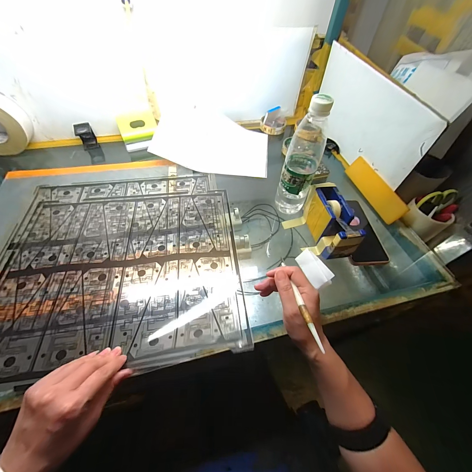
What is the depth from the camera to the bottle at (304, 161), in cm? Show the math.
Opposite edges: (323, 93), (283, 213)
True size across the view ≈ 24.0 cm
Apparent size = √((323 - 283)² + (213 - 93)²) = 126 px
Focal length ≈ 220 px
Depth = focal length × true size / apparent size = 220 × 24.0 / 126 = 41.9 cm
